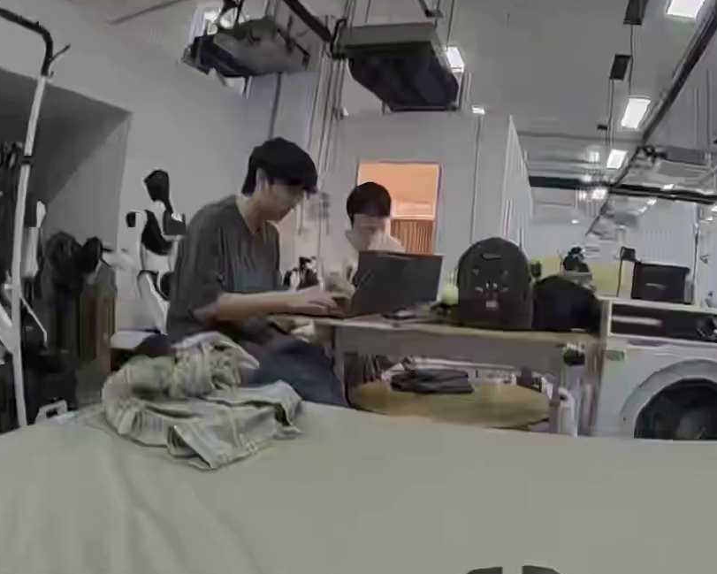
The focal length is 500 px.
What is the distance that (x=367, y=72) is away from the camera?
17.933ft

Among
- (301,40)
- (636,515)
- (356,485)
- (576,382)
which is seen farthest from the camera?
(301,40)

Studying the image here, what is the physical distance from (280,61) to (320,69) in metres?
0.58

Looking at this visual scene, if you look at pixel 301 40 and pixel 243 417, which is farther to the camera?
pixel 301 40

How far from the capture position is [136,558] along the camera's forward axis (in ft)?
1.42

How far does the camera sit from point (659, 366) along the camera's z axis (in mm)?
1181

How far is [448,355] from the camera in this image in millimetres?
1528

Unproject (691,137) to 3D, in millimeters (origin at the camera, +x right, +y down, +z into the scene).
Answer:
(5197, -2637, 6728)

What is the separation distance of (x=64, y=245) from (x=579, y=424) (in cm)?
452.8

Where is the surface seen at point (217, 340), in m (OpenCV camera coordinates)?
(-0.282, 0.098, 0.990)

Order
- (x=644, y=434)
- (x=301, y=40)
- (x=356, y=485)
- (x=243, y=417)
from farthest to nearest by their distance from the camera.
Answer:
(x=301, y=40) → (x=644, y=434) → (x=243, y=417) → (x=356, y=485)

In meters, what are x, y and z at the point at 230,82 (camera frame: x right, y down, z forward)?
(-1.796, -2.666, 6.355)

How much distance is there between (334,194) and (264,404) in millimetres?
5975

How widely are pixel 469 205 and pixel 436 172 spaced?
2.011 ft

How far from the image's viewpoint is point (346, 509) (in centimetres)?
57.5

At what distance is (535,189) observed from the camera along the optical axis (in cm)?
760.4

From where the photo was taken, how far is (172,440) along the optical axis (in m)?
0.73

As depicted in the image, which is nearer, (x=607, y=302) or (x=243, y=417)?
(x=243, y=417)

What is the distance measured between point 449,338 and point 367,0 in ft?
19.82

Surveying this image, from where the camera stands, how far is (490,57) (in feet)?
22.24

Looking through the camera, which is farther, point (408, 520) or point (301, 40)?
point (301, 40)

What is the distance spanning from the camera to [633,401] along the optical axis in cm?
121.4

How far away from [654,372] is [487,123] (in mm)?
5563
